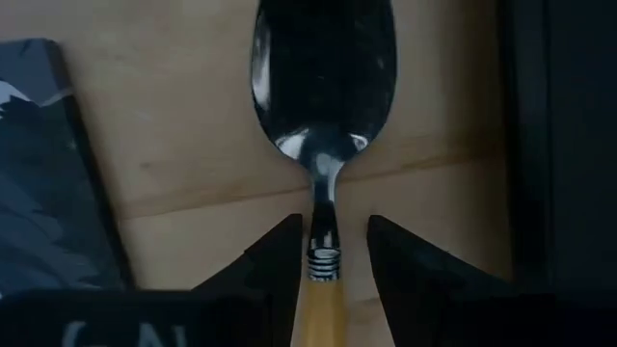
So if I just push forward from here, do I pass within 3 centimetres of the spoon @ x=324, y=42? no
